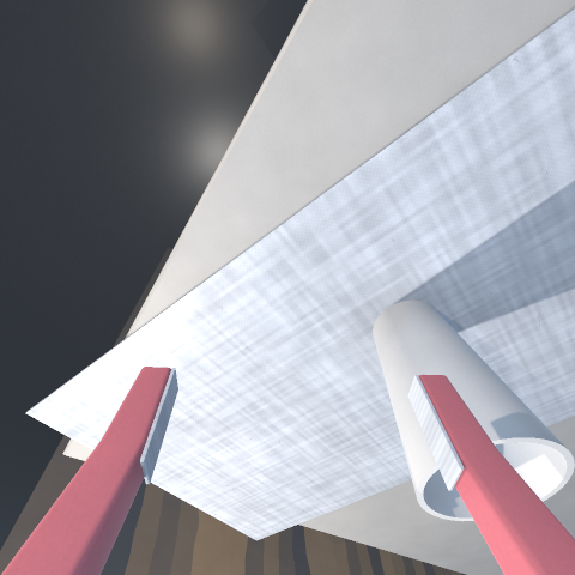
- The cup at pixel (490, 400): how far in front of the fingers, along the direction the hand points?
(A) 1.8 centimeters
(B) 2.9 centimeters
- B
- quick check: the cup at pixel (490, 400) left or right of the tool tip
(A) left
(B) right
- B
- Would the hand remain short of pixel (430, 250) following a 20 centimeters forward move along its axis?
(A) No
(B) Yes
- A
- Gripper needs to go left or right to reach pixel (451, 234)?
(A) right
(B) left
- A
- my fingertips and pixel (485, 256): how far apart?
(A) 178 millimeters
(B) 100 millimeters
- A
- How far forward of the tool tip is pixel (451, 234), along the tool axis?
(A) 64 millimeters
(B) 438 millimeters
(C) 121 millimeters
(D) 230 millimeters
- C
